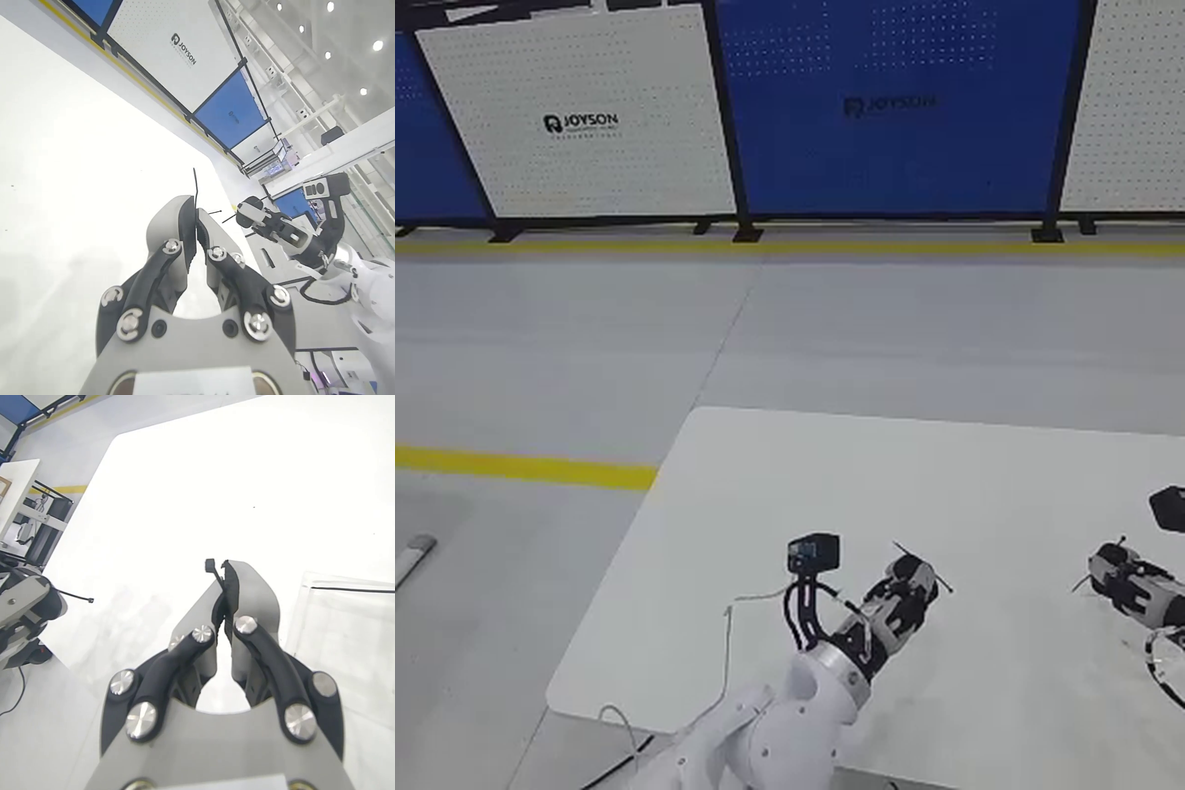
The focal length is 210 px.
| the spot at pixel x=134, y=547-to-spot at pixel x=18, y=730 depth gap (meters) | 1.20 |
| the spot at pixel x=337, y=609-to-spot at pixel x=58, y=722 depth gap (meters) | 1.22 |
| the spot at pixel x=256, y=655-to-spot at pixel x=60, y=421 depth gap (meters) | 2.88 |
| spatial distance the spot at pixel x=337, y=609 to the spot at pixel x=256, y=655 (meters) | 0.17 |
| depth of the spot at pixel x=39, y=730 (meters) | 1.51 |
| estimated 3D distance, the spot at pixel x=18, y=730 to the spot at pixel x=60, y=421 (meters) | 3.47 |
